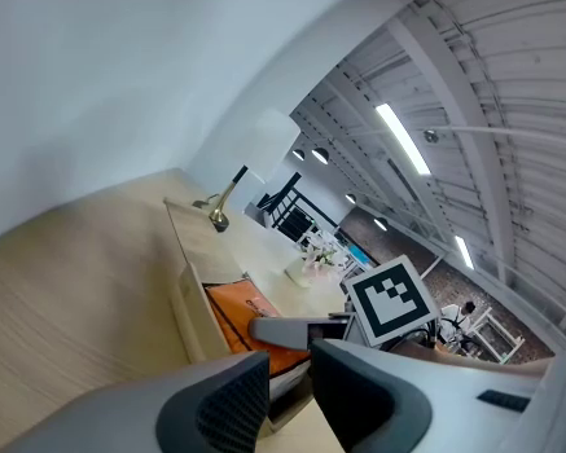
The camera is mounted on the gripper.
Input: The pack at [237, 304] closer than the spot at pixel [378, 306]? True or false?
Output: False.
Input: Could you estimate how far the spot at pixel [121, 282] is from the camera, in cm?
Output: 23.1 centimetres.
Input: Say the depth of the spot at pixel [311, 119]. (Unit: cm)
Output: 448.9 centimetres.
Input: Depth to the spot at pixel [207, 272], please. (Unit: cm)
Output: 27.4 centimetres.
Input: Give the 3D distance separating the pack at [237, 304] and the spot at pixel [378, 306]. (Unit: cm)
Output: 16.4 centimetres.
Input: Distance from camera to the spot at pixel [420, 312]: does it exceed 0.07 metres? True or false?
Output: True.
